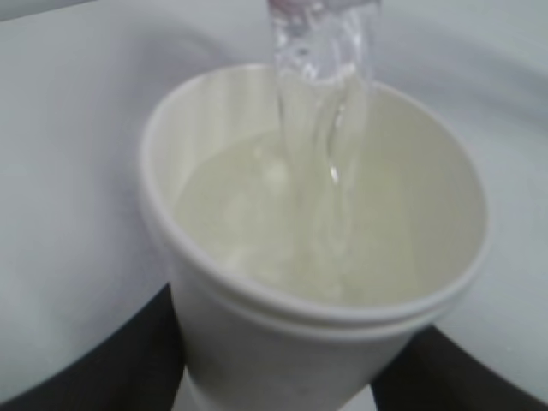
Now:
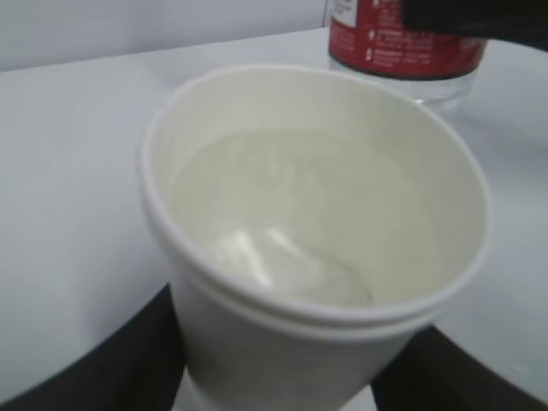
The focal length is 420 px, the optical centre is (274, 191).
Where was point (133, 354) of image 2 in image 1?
on the gripper
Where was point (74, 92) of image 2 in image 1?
out of view
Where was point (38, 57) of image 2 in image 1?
out of view
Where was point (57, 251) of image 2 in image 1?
out of view
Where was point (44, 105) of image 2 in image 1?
out of view
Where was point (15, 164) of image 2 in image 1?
out of view
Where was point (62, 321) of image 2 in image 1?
out of view
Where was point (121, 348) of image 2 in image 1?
on the gripper
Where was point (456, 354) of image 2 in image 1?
on the gripper
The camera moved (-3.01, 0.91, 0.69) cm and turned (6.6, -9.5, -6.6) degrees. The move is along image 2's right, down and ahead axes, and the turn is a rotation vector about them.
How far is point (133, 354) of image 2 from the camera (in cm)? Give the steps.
Same point in image 1: it moves with the camera, so can't triangulate
Depth by eye ~ 8.1 cm
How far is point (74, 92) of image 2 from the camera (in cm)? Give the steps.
Same point in image 1: out of view, so can't triangulate
Depth by eye ~ 31.7 cm
